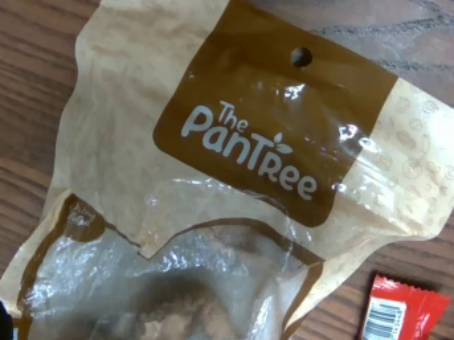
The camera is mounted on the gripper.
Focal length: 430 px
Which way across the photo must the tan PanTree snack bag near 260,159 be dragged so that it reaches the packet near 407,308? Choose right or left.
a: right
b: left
a
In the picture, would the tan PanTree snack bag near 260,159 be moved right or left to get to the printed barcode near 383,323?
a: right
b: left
a
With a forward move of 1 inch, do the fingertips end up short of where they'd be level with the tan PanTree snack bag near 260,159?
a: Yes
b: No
a
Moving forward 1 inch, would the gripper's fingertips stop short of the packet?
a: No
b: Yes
b
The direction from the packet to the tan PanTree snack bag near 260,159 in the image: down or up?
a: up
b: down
a
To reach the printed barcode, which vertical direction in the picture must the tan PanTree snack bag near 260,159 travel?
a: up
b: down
b
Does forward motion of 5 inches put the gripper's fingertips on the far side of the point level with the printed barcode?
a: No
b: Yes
b
